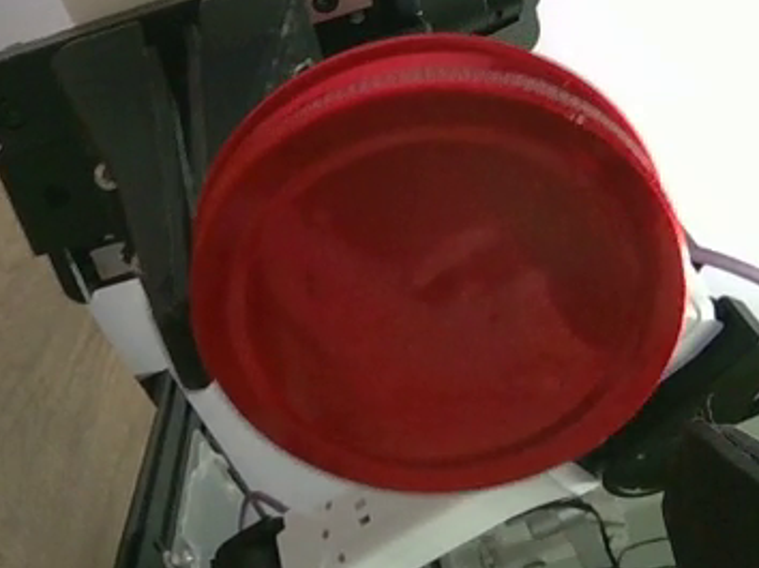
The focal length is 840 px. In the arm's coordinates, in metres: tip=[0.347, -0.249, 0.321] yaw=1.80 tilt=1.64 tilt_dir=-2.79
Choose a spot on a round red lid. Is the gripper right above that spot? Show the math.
Round red lid: pixel (440, 273)
Going straight down, the gripper lands: left of the image
Gap right in the image ≈ -0.006 m, after correcting for the viewing angle (in raw pixels, the point is right of the landing spot)
Gap up in the image ≈ 0.016 m
Image right, in the arm's axes = (cos(yaw), sin(yaw)) = (cos(1.80), sin(1.80)) = (-0.227, 0.974)
Image up, in the arm's axes = (-sin(yaw), cos(yaw)) = (-0.974, -0.227)
Move = gap right × image right + gap up × image up = -0.006 × (-0.227, 0.974) + 0.016 × (-0.974, -0.227) = (-0.014, -0.009) m
New position = tip + move = (0.347, -0.249) + (-0.014, -0.009) = (0.333, -0.258) m
Distance to move = √((-0.014)² + (-0.009)²) = 0.017 m
Lined up (within 0.02 m)? 0.017 < 0.02, so yes
